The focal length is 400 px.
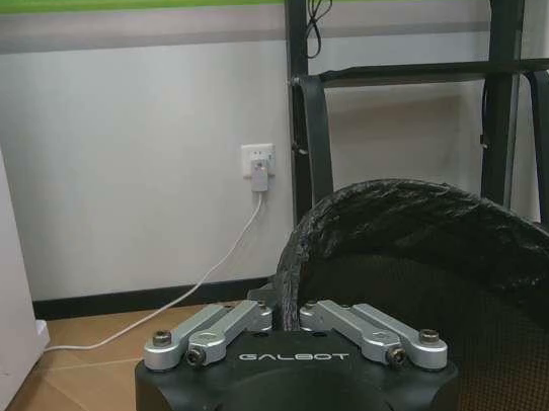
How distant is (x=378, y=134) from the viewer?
1.08m

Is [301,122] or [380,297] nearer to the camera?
[380,297]

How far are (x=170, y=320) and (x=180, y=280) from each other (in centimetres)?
11.1

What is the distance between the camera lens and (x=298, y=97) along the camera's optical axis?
88.4 cm

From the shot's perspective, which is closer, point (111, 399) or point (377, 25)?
point (111, 399)

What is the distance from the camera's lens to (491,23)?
97.9 cm

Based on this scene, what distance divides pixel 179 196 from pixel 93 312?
39.1 cm

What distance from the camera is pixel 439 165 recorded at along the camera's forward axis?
112.8 centimetres

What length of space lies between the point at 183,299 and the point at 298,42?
0.72m

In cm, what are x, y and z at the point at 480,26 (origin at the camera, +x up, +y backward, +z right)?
(47.1, -106.2, 54.2)

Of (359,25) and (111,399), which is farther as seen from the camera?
(359,25)

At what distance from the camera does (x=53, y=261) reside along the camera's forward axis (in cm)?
101.6

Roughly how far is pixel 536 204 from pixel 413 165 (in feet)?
1.03

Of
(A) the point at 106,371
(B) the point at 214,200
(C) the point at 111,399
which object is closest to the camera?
(C) the point at 111,399

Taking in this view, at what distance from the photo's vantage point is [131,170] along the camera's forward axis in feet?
3.28

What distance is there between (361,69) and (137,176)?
1.980 ft

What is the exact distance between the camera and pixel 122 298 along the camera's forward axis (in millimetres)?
1057

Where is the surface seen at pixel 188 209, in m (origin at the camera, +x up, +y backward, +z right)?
(-0.010, -1.044, -0.226)

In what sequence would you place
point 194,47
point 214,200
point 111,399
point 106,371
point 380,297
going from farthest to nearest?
point 214,200
point 194,47
point 106,371
point 111,399
point 380,297

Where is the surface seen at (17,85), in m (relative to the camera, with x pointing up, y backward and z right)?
(0.283, -0.913, -0.605)

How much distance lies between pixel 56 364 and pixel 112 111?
1.955 feet

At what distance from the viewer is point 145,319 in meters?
1.02

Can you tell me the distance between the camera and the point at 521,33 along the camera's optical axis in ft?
3.46
